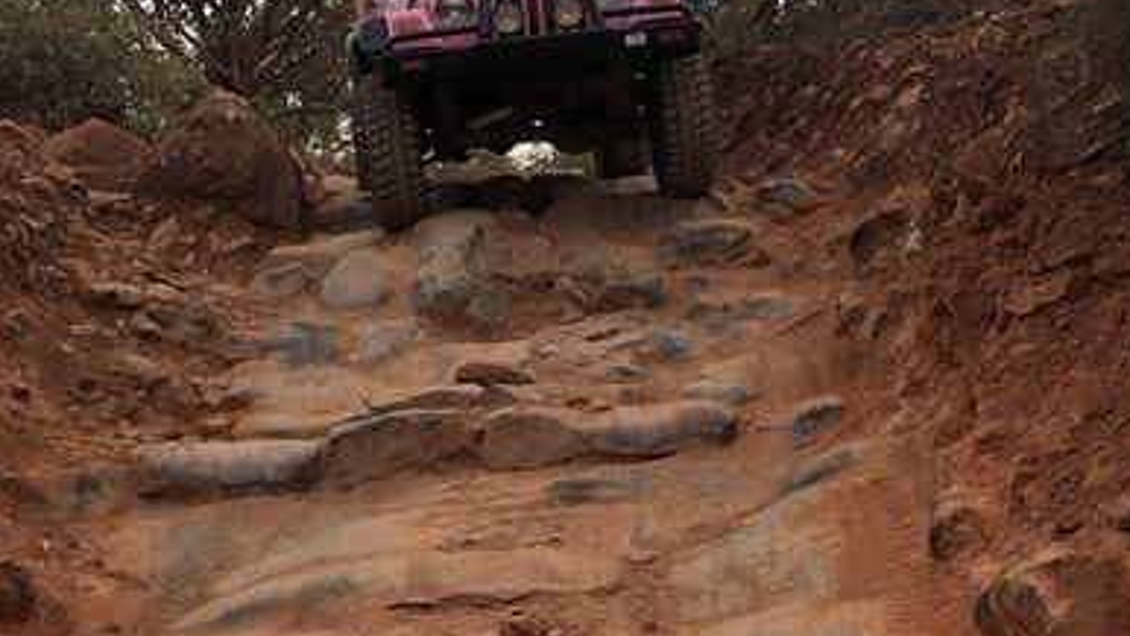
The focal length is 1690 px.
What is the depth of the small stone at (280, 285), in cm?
853.9
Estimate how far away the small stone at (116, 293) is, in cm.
777.0
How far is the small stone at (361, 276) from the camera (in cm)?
830.5
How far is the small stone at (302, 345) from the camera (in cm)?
755.9
